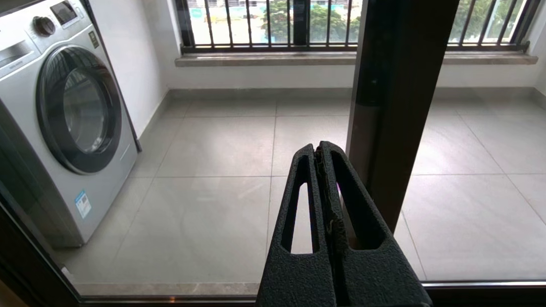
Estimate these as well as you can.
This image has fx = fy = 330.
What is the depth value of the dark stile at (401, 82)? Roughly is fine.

Approximately 2 feet.

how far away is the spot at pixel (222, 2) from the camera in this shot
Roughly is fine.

Approximately 7 feet.

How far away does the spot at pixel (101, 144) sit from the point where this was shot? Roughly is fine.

Approximately 5 feet.

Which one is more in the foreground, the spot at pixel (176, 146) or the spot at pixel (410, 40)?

The spot at pixel (410, 40).

